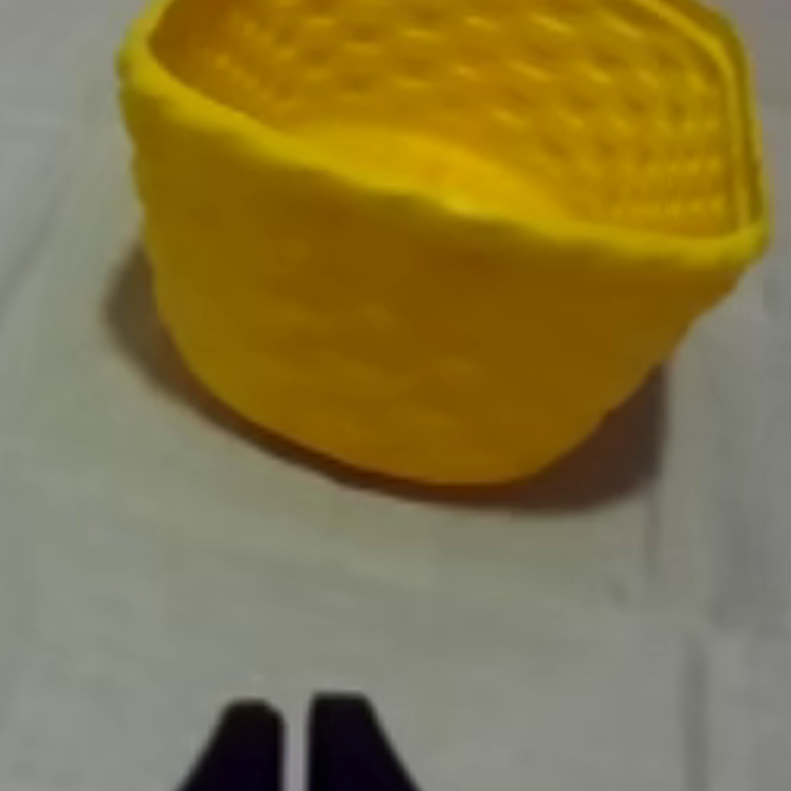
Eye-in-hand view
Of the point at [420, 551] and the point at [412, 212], the point at [420, 551] is lower.
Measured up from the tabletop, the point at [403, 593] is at 0.0 cm.
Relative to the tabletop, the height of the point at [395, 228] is 9.8 cm.
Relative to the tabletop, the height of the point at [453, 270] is 9.0 cm.
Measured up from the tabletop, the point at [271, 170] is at 10.2 cm.
